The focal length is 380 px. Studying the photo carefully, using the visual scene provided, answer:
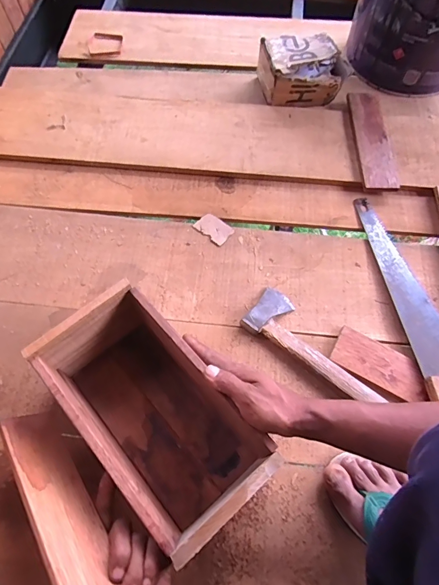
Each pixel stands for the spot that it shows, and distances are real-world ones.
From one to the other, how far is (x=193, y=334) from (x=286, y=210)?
0.960 ft

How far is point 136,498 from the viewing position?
39.1 centimetres

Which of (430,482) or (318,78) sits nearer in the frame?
(430,482)

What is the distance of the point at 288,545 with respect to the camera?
48.2cm

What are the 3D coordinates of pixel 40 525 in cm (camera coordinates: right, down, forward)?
(-18.5, 24.0, 38.7)

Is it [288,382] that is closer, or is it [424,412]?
[424,412]

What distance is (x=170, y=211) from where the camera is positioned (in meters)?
0.697

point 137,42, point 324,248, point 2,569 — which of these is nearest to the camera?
point 2,569

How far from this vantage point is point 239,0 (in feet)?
3.099

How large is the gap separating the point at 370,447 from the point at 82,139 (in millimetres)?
716

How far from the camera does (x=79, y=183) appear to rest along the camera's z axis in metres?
0.716

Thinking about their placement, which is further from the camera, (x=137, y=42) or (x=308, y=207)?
(x=137, y=42)

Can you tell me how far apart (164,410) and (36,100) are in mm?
676

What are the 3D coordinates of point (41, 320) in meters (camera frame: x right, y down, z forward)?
(-0.285, 0.044, 0.603)

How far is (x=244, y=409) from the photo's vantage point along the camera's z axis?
409 mm

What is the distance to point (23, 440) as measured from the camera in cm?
45.8

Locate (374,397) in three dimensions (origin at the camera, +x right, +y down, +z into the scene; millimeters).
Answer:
(225, 152, 545)

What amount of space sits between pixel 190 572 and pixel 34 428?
265mm

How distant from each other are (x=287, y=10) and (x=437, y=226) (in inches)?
27.79

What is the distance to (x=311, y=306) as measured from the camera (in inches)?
24.39

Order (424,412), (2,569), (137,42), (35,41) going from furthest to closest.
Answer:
1. (35,41)
2. (137,42)
3. (2,569)
4. (424,412)

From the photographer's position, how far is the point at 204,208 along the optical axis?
2.296ft

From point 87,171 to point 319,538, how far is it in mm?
713
